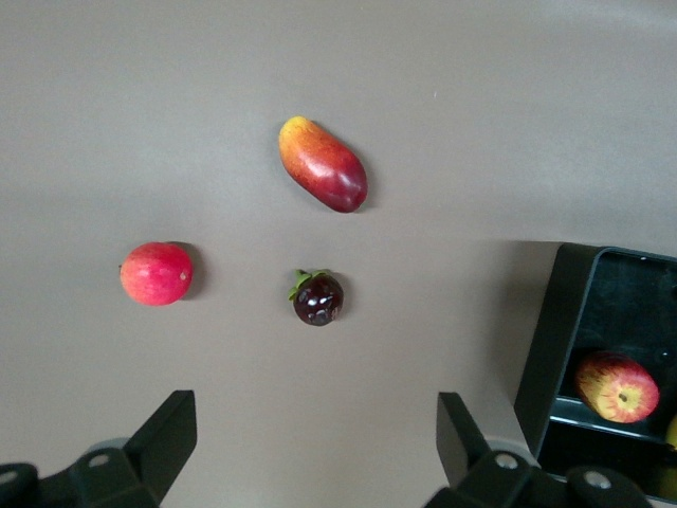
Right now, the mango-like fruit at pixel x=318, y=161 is 12.3 in from the gripper tips.
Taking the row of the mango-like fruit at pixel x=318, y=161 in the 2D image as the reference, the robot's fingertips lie below it.
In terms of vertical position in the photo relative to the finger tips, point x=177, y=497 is further down.
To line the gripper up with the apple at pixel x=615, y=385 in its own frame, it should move 11.7 in to the right and 3.7 in down.
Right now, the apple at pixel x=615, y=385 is 15.9 in from the gripper tips.
